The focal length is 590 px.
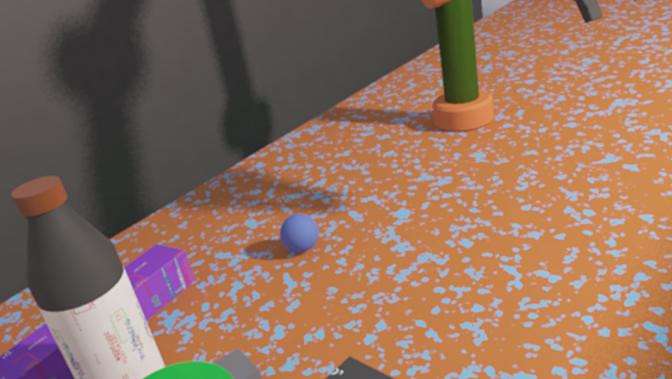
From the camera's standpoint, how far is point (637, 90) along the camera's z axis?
82.5 cm

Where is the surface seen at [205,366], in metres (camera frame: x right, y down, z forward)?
(-0.068, 0.093, 0.307)

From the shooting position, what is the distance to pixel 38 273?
0.38 metres

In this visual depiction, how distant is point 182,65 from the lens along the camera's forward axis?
97.6 centimetres

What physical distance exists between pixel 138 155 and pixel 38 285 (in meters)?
0.59

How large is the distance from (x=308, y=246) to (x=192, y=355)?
159 millimetres

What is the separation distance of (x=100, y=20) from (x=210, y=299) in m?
0.51

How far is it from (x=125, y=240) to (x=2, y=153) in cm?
23.0

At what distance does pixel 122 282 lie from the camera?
406 millimetres

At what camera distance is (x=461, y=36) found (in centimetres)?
76.5

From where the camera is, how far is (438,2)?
741 millimetres

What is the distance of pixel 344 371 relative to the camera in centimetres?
35.3

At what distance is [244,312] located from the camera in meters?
0.54

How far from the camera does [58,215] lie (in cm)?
37.6

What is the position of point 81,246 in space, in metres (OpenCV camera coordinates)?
(-0.165, 0.037, 0.381)

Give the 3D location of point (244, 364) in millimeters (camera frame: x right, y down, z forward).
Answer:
(-70, 134, 451)
